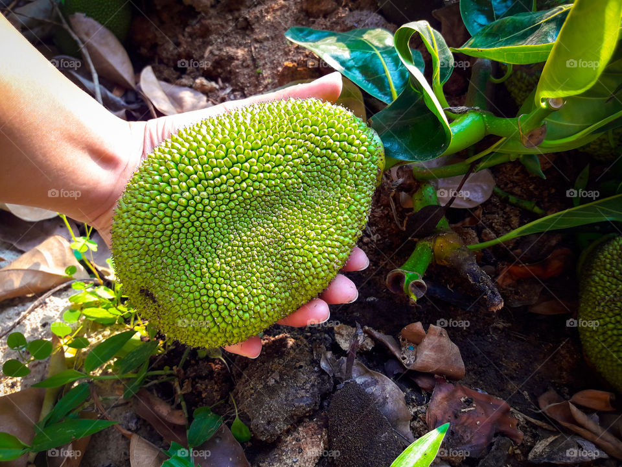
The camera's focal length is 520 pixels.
Do you know how wide the rock near (279, 386) is (centimetres)?

6.2

Do you know how wide the jackfruit near (244, 218) is (centimetres)?

12.6

How far off is the green leaf near (359, 57) from the fallen dry leaf near (470, 417) (centimetres)?

26.3

Can you tell how far the fallen dry leaf near (470, 417) is from the camera (centimetres)?

33.0

